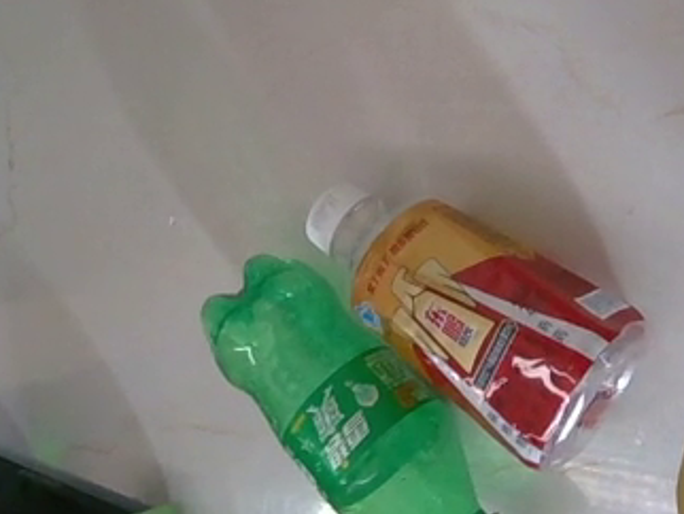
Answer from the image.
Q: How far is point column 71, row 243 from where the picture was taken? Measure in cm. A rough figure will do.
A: About 52cm.
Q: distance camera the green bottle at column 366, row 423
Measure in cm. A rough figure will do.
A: About 33cm.
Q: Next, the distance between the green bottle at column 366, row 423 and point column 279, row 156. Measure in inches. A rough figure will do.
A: About 6in.
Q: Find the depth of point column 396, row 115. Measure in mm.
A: About 367mm.
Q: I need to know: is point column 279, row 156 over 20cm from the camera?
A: Yep.
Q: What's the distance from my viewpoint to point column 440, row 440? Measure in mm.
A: About 332mm.
